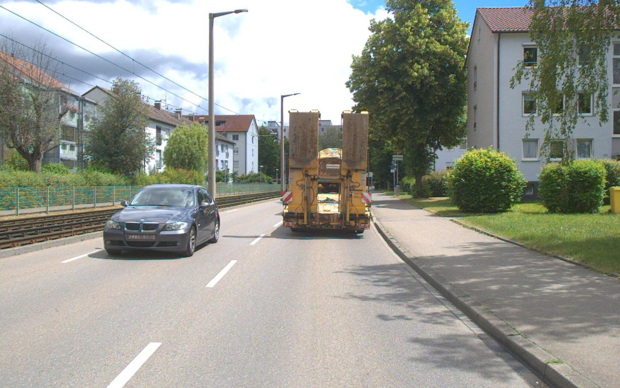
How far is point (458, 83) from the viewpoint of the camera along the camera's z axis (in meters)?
44.4

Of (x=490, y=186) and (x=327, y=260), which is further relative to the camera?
(x=490, y=186)

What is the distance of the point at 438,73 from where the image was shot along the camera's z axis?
4197cm

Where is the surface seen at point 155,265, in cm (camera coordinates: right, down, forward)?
(-275, 121, 1078)

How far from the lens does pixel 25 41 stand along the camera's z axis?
32551mm

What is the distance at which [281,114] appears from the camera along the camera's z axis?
5922 centimetres

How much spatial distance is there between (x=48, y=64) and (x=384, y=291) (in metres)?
30.5

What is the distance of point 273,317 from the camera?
6.93m

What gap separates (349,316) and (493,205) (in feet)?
64.5

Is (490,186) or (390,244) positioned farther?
(490,186)

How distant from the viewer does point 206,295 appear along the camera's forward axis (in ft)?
25.9

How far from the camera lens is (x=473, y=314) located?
7.26 meters

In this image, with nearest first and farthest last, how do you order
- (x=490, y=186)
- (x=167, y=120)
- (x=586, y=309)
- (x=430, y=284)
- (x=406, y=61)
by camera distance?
(x=586, y=309) → (x=430, y=284) → (x=490, y=186) → (x=406, y=61) → (x=167, y=120)

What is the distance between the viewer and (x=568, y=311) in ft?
22.1

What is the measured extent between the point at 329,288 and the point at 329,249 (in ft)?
16.0

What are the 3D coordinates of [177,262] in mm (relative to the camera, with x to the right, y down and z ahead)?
(-2427, 1199, 11099)

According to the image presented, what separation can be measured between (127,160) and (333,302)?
37.7 meters

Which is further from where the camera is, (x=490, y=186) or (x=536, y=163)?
(x=536, y=163)

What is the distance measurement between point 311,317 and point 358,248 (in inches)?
292

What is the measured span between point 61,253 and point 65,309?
5.37 metres

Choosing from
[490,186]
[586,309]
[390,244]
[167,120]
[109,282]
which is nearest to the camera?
[586,309]

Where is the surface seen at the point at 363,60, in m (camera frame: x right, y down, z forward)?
(4.12, -9.82, 46.26)

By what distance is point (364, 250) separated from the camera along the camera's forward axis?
13.8m
